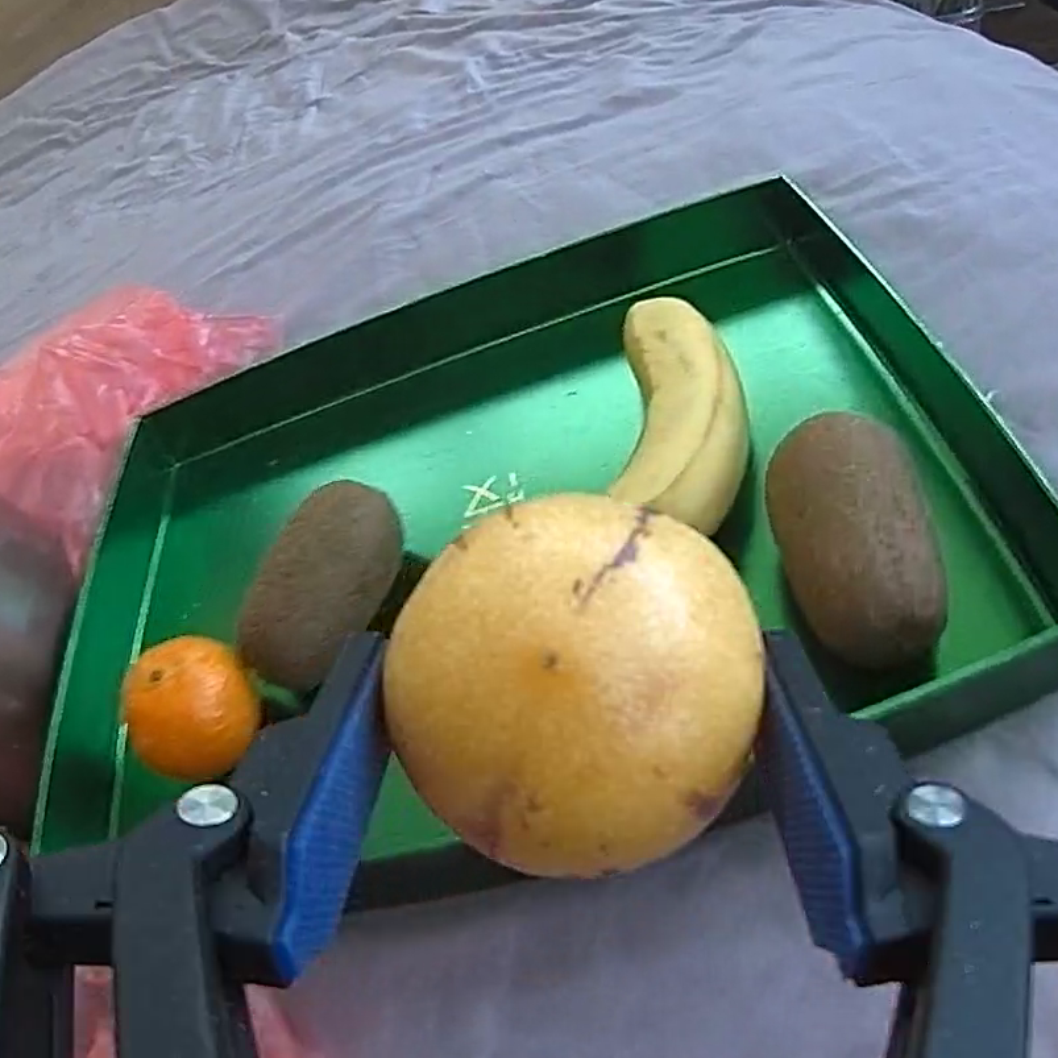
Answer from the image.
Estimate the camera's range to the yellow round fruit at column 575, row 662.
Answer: I'd estimate 9.0 cm.
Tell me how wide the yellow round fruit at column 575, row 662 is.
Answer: That'd be about 4.9 cm.
